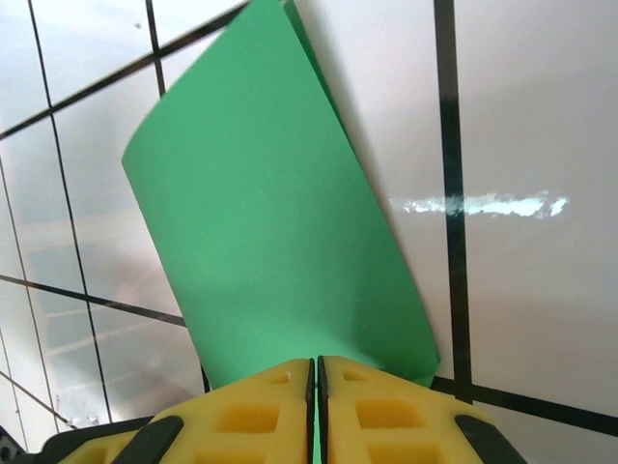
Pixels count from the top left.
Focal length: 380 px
Q: Before grasping the green paper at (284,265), what lateral and vertical alignment move is needed? Reply in plain English.
A: That's 0.9 cm left and 1.5 cm up.
Q: Let me know the depth of the green paper. Reply in plain English.
A: Somewhere near 11.2 cm.
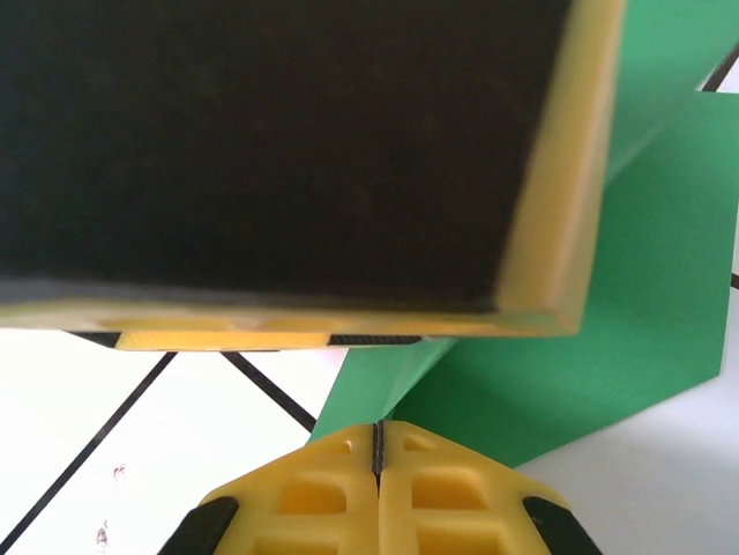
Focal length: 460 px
Q: Let me know the depth of the green paper at (514,399). Reply in plain English.
A: Somewhere near 12.5 cm.
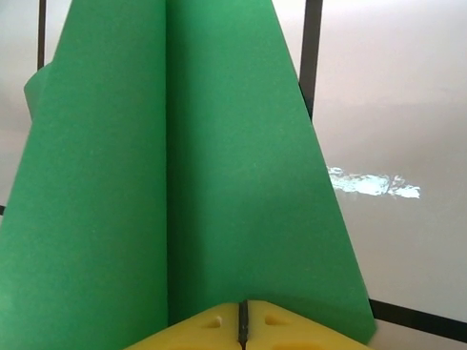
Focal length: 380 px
Q: Let me know the depth of the green paper at (74,288). Reply in plain English.
A: Somewhere near 7.5 cm.
